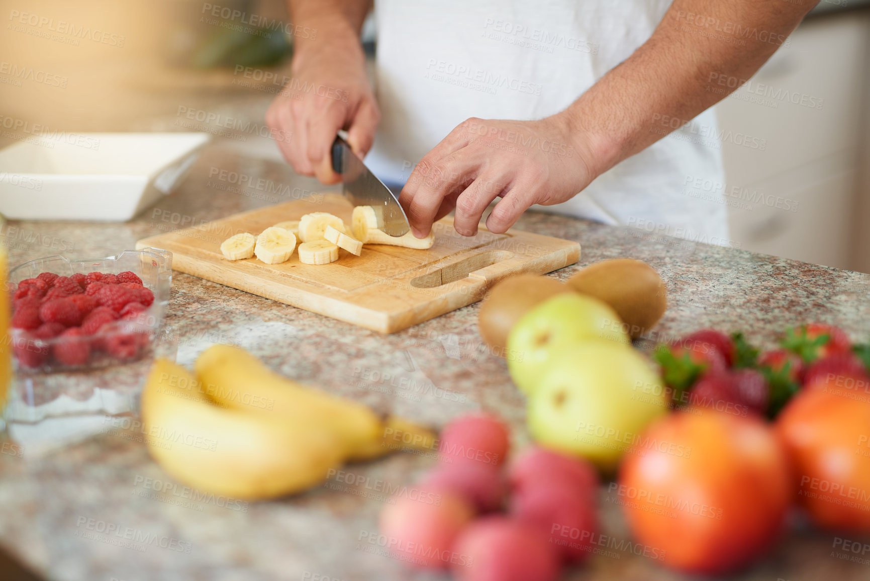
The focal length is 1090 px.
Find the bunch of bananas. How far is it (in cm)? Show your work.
Position in the image: (259, 426)
Opposite edges: (142, 413), (434, 447)
Size in pixels = sqrt((434 - 142)**2 + (447 - 413)**2) = 294 px
True size ~ 16.1 cm
Depth = focal length * true size / size in pixels = 1090 * 16.1 / 294 = 59.7 cm
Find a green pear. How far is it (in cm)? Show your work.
Position in the image: (596, 401)
Opposite edges: (530, 428), (659, 376)
Size in pixels = sqrt((659 - 530)**2 + (428 - 376)**2) = 139 px
True size ~ 7.3 cm
Depth = focal length * true size / size in pixels = 1090 * 7.3 / 139 = 57.2 cm
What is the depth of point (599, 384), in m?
0.572
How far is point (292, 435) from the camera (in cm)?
57.2
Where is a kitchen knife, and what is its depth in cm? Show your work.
Position in the image: (367, 188)
Opposite edges: (332, 143), (403, 233)
Size in pixels = sqrt((403 - 332)**2 + (233 - 143)**2) = 115 px
True size ~ 10.1 cm
Depth = focal length * true size / size in pixels = 1090 * 10.1 / 115 = 95.7 cm
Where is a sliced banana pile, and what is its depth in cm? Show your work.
Position in the image: (317, 239)
Opposite edges: (220, 247), (432, 232)
Size in pixels = sqrt((432 - 220)**2 + (247 - 232)**2) = 213 px
True size ~ 17.6 cm
Depth = focal length * true size / size in pixels = 1090 * 17.6 / 213 = 90.1 cm
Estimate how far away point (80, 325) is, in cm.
71.2
